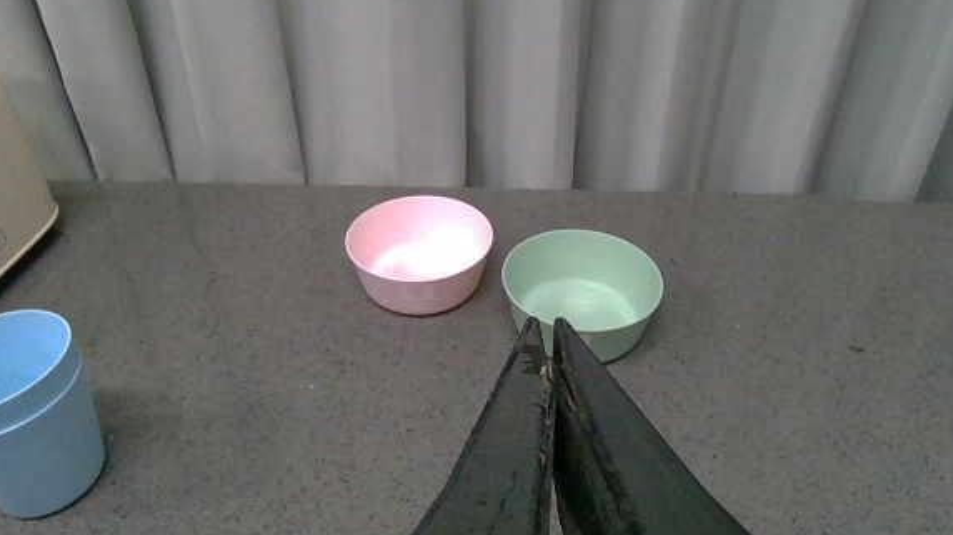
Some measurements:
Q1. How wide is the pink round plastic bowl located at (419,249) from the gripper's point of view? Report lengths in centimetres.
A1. 11.2 cm

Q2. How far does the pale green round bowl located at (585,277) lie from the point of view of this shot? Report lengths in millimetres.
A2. 547 mm

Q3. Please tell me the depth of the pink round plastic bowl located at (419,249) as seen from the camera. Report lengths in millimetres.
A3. 594 mm

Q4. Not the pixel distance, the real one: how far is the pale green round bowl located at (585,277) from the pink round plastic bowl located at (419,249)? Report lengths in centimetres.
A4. 15.0 cm

